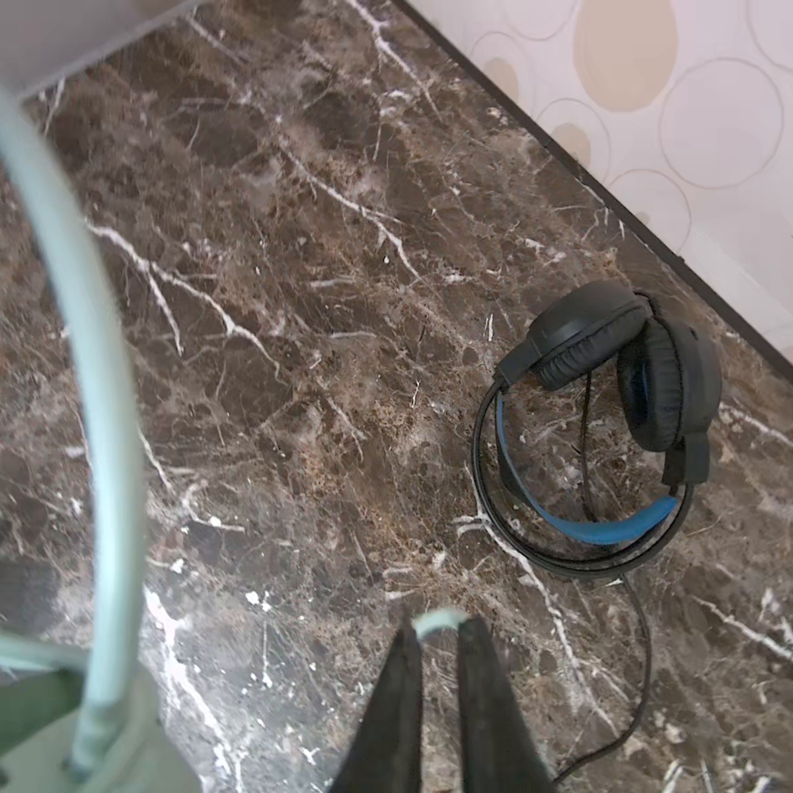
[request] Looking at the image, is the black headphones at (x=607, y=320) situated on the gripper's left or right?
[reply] Right.
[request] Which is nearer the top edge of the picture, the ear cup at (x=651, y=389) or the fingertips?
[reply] The ear cup at (x=651, y=389).
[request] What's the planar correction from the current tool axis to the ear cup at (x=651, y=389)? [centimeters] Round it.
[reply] 16 centimeters to the right, 6 centimeters down.
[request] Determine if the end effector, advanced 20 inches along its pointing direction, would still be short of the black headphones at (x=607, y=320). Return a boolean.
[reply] False
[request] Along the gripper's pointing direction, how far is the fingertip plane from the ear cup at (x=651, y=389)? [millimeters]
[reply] About 240 millimeters.
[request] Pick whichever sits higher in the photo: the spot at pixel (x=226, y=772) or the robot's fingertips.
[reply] The robot's fingertips.
